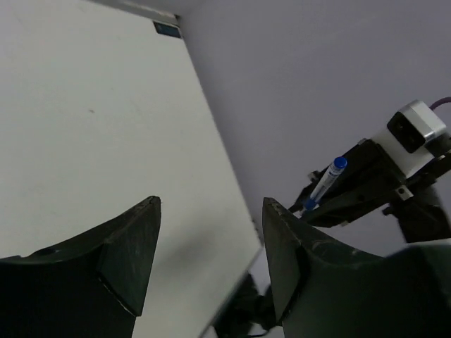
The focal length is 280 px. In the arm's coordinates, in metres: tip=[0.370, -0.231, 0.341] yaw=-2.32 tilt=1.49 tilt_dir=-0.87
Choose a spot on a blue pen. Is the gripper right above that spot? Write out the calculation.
Blue pen: pixel (337, 167)
Where the gripper would land: left of the image
Error right in the image: about 0.064 m
Error up in the image: about 0.035 m
Image right, in the arm's axes = (cos(yaw), sin(yaw)) = (cos(-2.32), sin(-2.32)) = (-0.681, -0.732)
Image up, in the arm's axes = (-sin(yaw), cos(yaw)) = (0.732, -0.681)
Move = error right * image right + error up * image up = 0.064 * (-0.681, -0.732) + 0.035 * (0.732, -0.681) = (-0.018, -0.071) m
New position = tip + move = (0.370, -0.231) + (-0.018, -0.071) = (0.352, -0.302) m
Length of the move = sqrt((-0.018)^2 + (-0.071)^2) = 0.073 m
Lined up (within 0.02 m)? 0.073 >= 0.02, so no
